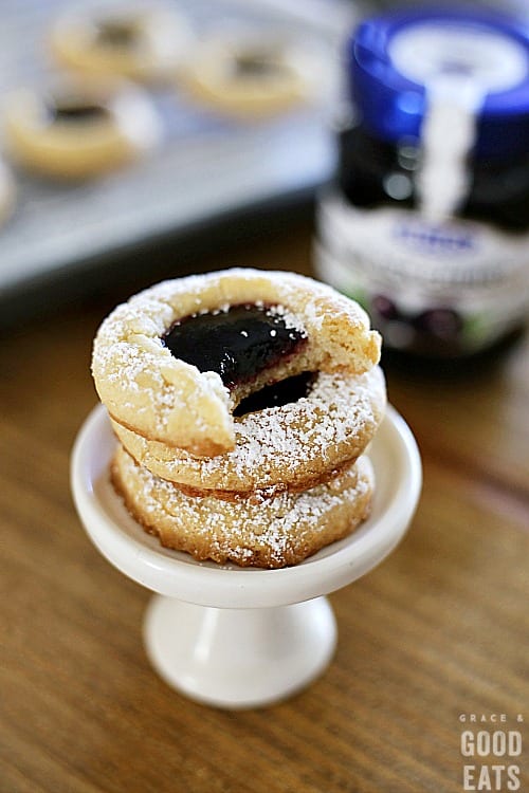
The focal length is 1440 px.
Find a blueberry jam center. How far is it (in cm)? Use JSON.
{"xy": [234, 342], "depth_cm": 33.1}
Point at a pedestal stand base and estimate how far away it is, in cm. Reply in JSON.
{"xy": [238, 648], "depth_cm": 37.4}
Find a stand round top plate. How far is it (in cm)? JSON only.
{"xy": [234, 577], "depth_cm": 32.6}
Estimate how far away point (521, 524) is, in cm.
43.4
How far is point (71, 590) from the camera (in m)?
0.404
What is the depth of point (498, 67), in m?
0.462
